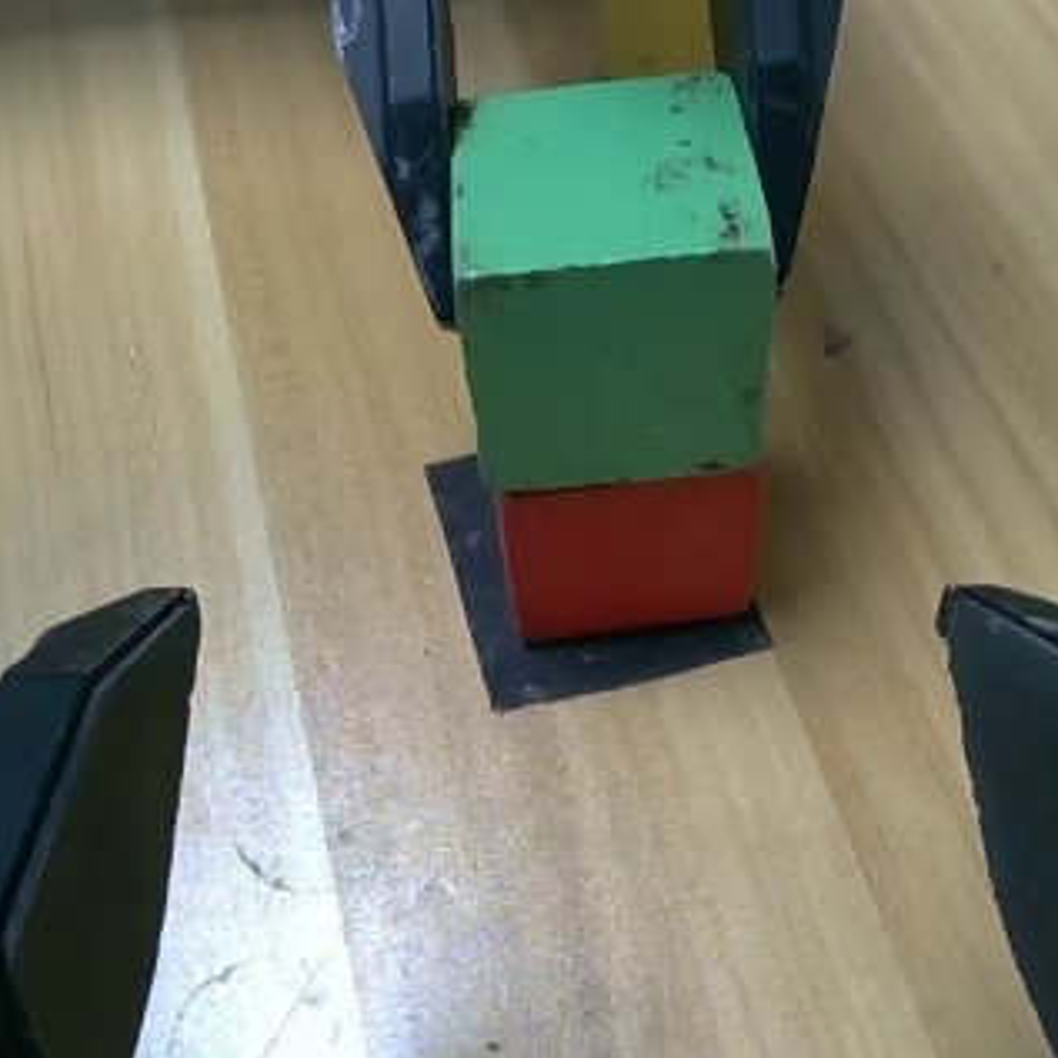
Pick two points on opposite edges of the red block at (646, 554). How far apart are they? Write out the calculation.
Physical size ~ 4.0 cm
Endpoints: (508, 571), (763, 541)
Size in pixels = sqrt((763 - 508)**2 + (571 - 541)**2) = 257 px
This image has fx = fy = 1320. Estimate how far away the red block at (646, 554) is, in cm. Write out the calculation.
Depth = focal length * physical size / size in pixels = 1320 * 4.0 / 257 = 20.5 cm
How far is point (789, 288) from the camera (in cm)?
26.2
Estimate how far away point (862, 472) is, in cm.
23.8
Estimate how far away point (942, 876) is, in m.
0.197
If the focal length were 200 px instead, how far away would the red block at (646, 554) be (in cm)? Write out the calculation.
Depth = focal length * physical size / size in pixels = 200 * 4.0 / 257 = 3.1 cm
